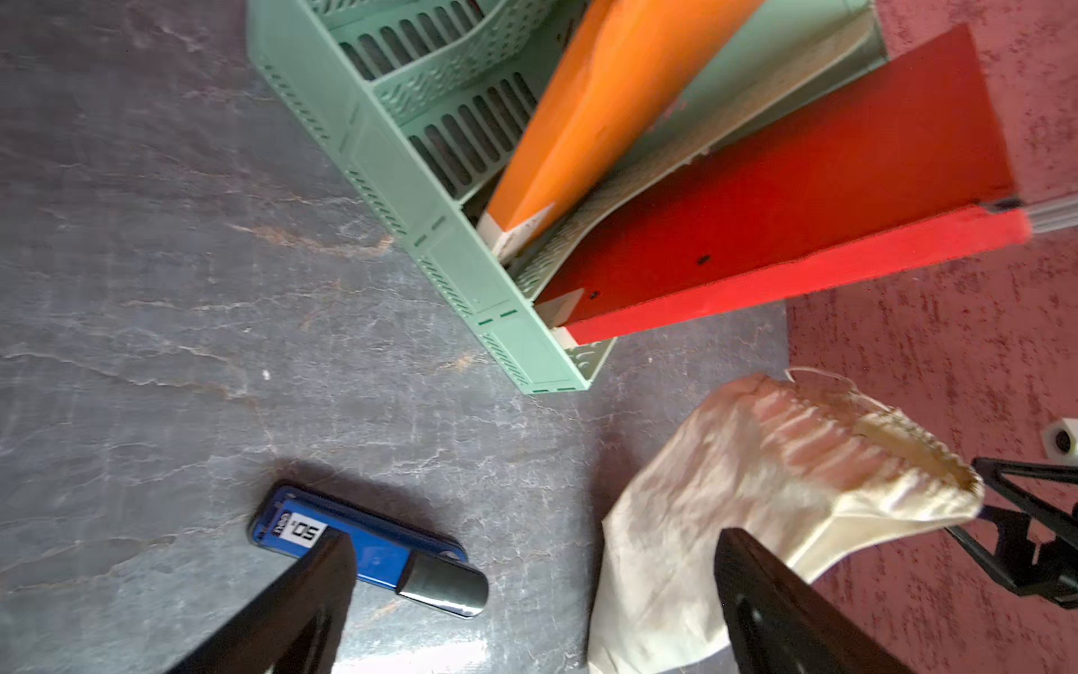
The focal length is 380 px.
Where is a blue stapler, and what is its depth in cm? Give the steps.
Location: (410, 560)
Endpoints: (260, 509), (488, 589)
Apparent size = √((488 − 260)² + (589 − 509)²) = 242 px
True size ≈ 15.0 cm
Depth = focal length × true size / apparent size = 380 × 15.0 / 242 = 23.6 cm
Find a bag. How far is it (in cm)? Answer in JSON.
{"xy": [806, 464], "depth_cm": 25.2}
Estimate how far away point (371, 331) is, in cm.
29.3
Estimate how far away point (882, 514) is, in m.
0.23
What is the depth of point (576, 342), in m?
0.29
